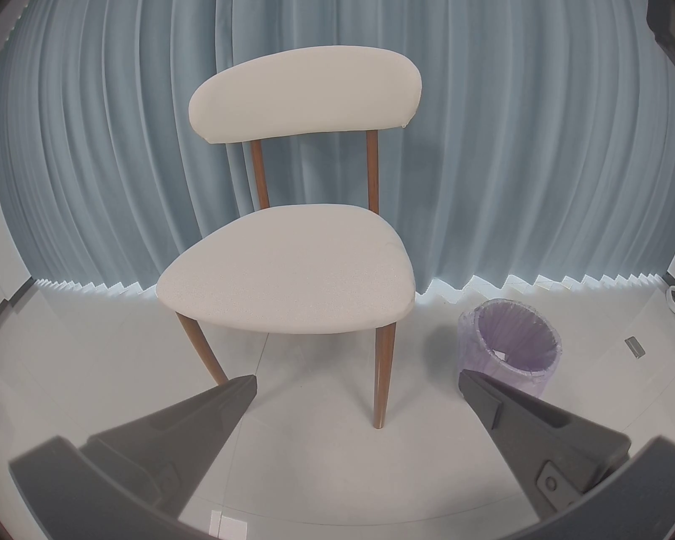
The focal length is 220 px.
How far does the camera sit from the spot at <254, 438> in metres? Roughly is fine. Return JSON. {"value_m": 0.48}
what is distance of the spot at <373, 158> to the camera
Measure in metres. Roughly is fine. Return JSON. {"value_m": 0.48}
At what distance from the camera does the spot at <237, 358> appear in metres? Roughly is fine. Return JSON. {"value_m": 0.67}
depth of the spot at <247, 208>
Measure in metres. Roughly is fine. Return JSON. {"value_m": 0.65}
